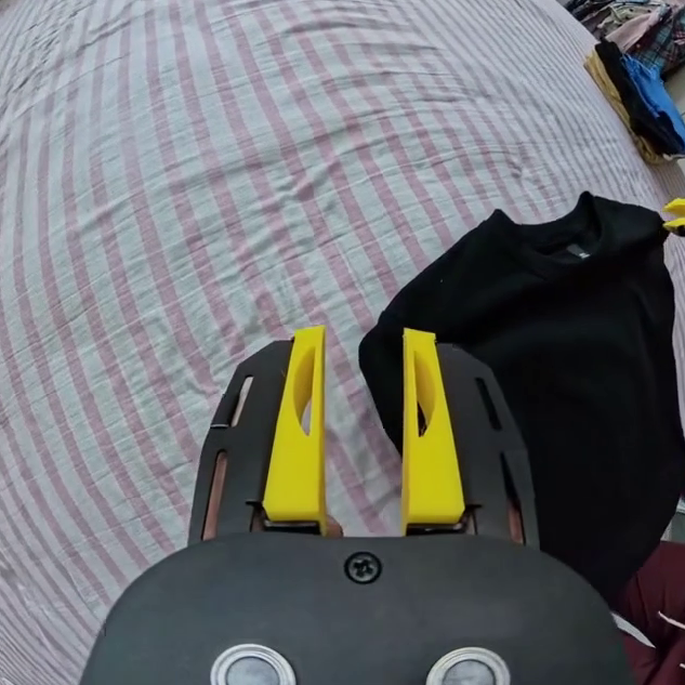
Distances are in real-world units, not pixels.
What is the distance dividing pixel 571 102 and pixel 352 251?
0.612m

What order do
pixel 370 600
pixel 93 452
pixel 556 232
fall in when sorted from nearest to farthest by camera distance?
pixel 370 600 < pixel 93 452 < pixel 556 232

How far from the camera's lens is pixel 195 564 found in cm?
4.7

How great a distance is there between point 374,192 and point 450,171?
0.332 feet

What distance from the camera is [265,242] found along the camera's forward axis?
268 mm

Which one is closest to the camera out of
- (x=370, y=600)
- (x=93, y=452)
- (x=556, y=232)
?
(x=370, y=600)

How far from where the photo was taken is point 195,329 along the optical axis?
24.9cm

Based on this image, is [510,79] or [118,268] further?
[510,79]

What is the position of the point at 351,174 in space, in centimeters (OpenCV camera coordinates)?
(0.8, -17.3, 28.7)

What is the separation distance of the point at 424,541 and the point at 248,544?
35 mm

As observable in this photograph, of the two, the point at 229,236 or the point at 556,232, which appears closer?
the point at 229,236

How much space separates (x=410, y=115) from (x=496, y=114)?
0.502 ft

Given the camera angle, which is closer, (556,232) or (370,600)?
(370,600)

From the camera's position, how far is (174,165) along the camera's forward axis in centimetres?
24.5

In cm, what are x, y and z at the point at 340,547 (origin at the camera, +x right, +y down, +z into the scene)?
(-0.1, 3.9, 5.1)

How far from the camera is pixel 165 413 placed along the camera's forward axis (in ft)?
0.781

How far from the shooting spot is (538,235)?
312mm

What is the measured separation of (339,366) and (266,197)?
175 millimetres

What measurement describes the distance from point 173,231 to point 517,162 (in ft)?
1.397

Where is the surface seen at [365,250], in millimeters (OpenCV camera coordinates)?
(22, -89, 287)

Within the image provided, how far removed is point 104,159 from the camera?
225mm

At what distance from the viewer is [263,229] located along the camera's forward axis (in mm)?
268

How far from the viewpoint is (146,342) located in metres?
0.237
